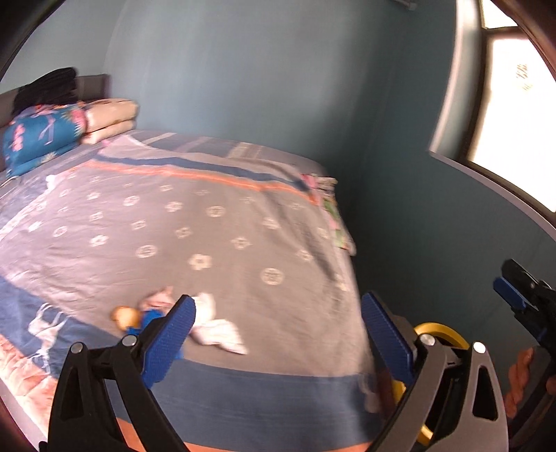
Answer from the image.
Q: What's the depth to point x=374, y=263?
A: 1073 mm
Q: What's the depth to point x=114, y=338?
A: 236 mm
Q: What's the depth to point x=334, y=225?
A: 684 mm
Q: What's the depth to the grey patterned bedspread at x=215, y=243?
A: 493 mm
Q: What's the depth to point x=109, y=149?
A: 739 mm
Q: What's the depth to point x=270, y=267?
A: 476 mm
